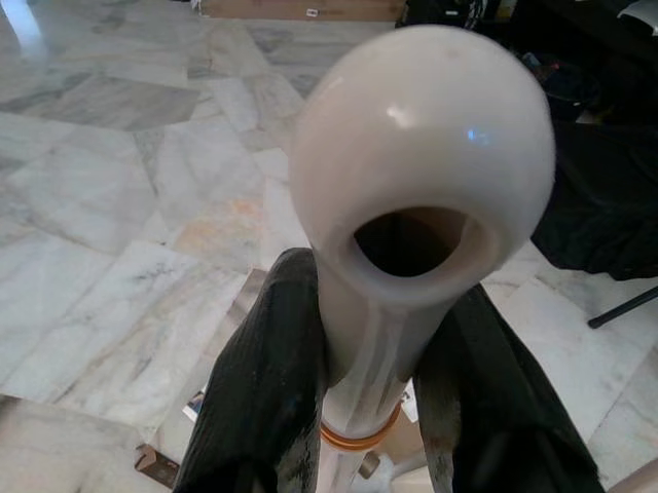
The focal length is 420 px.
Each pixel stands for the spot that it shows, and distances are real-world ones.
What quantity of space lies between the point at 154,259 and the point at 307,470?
1003mm

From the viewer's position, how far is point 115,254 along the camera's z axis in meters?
0.981

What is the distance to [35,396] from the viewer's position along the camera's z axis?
30.28 inches

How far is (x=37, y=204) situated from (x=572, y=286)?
54.47 inches

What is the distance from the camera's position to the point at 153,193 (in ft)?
3.664

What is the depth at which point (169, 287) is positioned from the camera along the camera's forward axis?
0.942m

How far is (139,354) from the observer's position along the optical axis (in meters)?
0.838

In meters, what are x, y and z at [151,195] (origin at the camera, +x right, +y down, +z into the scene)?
(-0.481, -0.134, 1.110)

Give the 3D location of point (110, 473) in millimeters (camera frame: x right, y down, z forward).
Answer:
(-374, 384, 703)

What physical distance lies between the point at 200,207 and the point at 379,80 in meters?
1.110

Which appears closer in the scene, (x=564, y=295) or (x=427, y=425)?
(x=427, y=425)

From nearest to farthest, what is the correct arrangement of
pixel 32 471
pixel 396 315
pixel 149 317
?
pixel 396 315 < pixel 32 471 < pixel 149 317

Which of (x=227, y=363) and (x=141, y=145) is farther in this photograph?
(x=141, y=145)

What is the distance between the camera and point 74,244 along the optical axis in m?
0.985

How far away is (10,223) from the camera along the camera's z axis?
39.47 inches

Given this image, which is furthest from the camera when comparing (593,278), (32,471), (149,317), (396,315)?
(593,278)

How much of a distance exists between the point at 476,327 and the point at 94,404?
886 mm

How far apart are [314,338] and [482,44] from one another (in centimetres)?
5.0

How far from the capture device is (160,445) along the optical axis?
74.0 centimetres

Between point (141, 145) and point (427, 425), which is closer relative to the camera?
point (427, 425)

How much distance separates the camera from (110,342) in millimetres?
847

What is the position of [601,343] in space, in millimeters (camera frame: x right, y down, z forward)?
(641, 232, 995)
